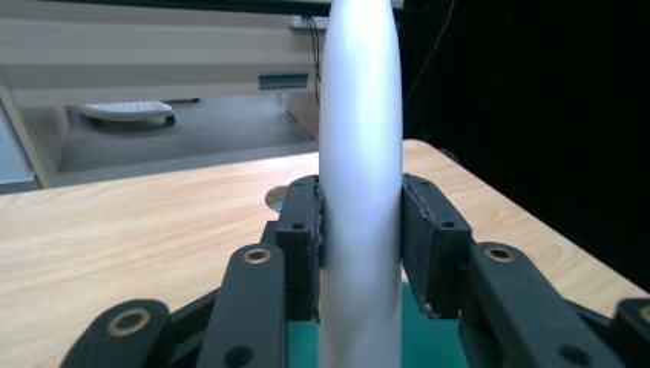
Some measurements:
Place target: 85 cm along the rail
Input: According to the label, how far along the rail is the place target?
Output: The place target is 85 cm along the rail.
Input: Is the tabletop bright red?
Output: No, the tabletop is a light wood colour.
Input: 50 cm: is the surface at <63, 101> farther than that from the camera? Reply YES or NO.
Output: YES
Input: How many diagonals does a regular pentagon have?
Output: A regular pentagon has five diagonals.
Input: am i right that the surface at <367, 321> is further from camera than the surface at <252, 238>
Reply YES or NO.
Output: NO
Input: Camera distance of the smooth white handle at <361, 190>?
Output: about 9.0 cm
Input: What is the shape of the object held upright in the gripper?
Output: A long cylinder tapering at the top
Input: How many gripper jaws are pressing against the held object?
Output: Two jaws
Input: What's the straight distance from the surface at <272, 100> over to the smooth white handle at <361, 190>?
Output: about 223.7 cm
